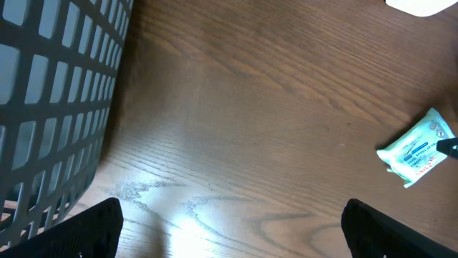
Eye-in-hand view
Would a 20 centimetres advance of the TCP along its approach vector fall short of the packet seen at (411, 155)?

yes

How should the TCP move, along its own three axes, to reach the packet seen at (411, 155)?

Move 30.9 centimetres to the right, 14.0 centimetres down and 26.4 centimetres forward.

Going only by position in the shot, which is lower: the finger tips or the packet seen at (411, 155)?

The finger tips are lower in the shot.

